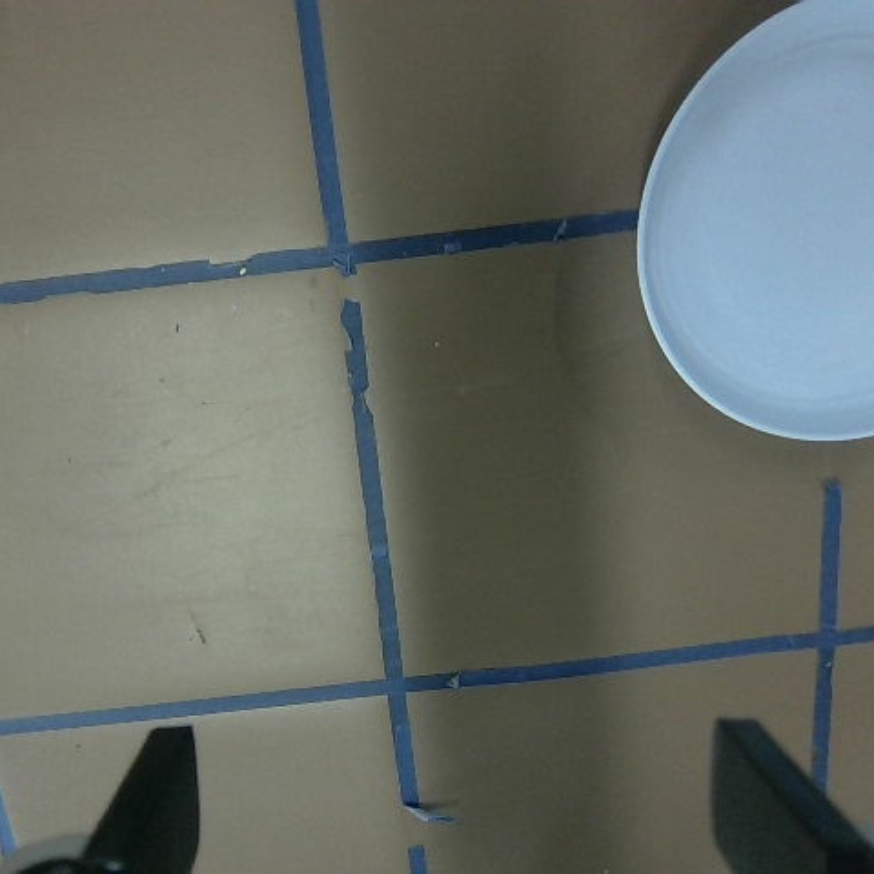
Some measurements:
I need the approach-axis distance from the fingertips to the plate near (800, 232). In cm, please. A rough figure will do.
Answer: 26
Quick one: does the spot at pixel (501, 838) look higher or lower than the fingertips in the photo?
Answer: lower
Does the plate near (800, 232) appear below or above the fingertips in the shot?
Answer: above
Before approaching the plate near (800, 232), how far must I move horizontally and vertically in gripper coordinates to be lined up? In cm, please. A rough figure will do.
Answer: 19 to the right and 13 up
